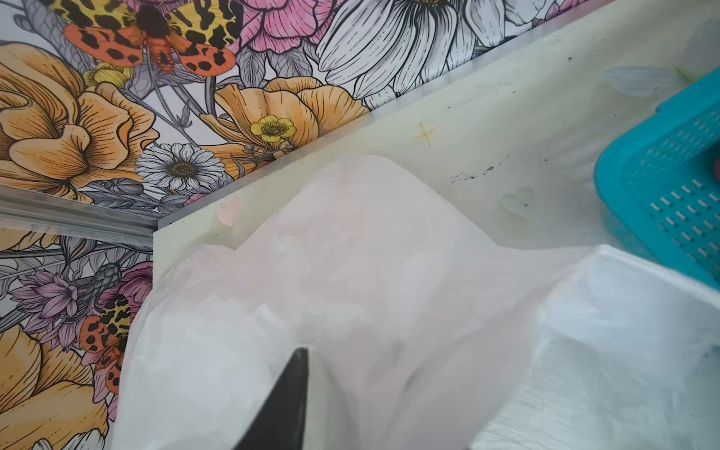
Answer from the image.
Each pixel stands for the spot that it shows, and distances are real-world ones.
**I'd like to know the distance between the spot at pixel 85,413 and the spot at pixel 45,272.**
20.3cm.

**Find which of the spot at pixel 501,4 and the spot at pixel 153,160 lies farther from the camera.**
The spot at pixel 153,160.

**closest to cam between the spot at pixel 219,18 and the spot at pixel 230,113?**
The spot at pixel 219,18.

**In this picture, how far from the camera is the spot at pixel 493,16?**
31.7cm.

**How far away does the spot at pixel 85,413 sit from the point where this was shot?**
38.4cm.

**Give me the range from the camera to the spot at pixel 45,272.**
38.1cm.

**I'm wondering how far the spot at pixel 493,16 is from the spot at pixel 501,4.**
1.3cm.

